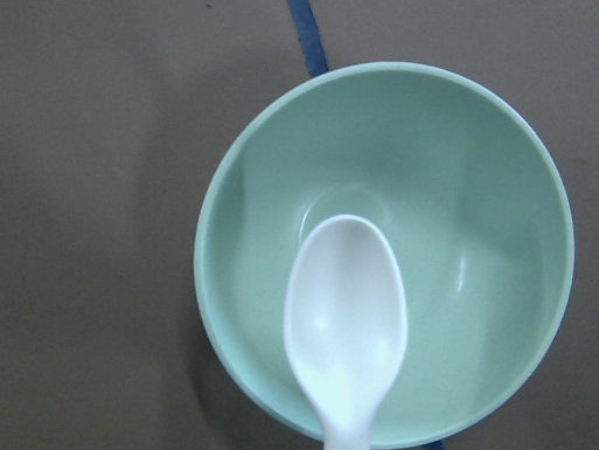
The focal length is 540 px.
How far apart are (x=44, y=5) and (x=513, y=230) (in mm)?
211

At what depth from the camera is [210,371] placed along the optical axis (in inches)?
9.49

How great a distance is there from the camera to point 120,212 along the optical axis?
0.762 feet

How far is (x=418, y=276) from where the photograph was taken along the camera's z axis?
0.235 m

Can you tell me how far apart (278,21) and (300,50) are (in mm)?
15

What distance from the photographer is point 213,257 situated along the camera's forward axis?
0.632 feet

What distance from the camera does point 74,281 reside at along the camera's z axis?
233mm

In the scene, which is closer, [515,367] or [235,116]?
[515,367]

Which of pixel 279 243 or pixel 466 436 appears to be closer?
pixel 279 243

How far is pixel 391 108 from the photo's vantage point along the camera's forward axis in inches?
8.00

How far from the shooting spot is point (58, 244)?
231 mm

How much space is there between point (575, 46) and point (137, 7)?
0.642 ft

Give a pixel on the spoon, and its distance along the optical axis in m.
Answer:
(345, 324), 0.153 m

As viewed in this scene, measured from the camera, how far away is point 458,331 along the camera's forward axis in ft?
0.736

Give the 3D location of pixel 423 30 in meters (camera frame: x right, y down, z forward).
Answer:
(0.055, -0.086, 0.238)

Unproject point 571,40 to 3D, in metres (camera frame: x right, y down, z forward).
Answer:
(0.125, -0.085, 0.245)

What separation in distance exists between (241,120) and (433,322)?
0.119m

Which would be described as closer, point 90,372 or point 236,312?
point 236,312
